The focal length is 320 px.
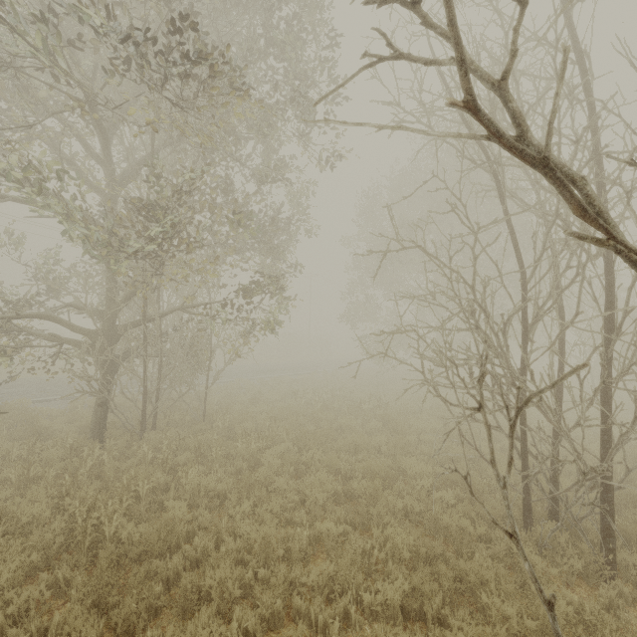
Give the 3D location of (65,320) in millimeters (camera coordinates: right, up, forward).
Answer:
(-6766, -66, 8508)

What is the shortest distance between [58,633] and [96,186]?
9.78 meters

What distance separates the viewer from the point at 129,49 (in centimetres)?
398

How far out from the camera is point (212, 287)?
37.6 feet

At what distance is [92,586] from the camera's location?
4.04m

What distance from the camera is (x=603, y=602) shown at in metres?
4.05

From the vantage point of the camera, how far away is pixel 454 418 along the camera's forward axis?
597 centimetres

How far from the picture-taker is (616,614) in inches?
164

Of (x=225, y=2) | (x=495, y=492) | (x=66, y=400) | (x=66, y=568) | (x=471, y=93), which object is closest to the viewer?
(x=471, y=93)

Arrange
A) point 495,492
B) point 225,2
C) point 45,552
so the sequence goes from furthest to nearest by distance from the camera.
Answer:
point 225,2 > point 495,492 > point 45,552

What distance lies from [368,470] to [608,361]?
5.06m

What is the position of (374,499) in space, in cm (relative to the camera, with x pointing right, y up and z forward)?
(109, -351, 618)

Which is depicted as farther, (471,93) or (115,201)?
(115,201)

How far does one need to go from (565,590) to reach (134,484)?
274 inches

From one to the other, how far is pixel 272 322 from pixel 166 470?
4476 millimetres

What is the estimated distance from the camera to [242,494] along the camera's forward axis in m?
6.16

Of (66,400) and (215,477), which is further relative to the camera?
(66,400)

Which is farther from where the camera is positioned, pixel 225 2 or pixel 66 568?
pixel 225 2

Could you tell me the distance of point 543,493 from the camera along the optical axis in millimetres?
5734

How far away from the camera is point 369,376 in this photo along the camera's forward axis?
2344 cm

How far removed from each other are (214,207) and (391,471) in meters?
7.66

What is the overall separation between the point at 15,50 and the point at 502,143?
7.34 meters
